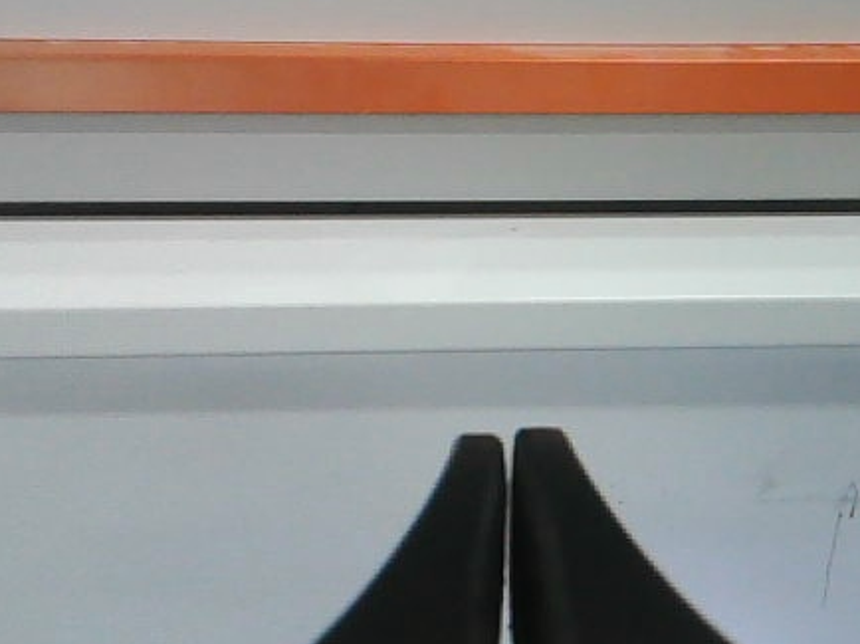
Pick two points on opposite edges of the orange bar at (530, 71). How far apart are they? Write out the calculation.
Physical size ≈ 2.3 cm
Endpoints: (530, 111), (531, 46)
Apparent size = sqrt((531 - 530)^2 + (111 - 46)^2) = 65 px
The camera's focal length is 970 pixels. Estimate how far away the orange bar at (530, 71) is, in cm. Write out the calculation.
Depth = focal length * physical size / apparent size = 970 * 2.3 / 65 = 34.3 cm
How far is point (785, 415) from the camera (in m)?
0.375
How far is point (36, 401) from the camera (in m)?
0.348
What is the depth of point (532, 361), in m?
0.356
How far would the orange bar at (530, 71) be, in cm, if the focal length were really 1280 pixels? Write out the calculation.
Depth = focal length * physical size / apparent size = 1280 * 2.3 / 65 = 45.3 cm
